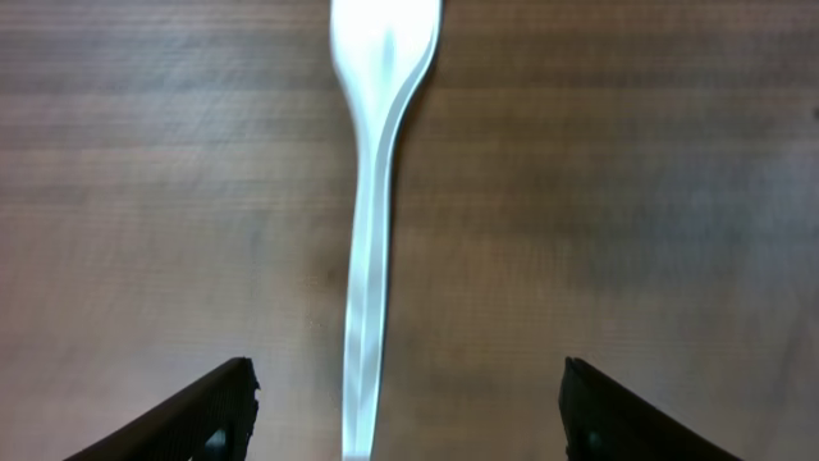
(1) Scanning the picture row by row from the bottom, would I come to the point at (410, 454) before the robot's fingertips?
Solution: yes
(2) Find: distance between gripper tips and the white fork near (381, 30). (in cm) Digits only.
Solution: 8.5
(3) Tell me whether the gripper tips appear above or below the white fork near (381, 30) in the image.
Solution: below
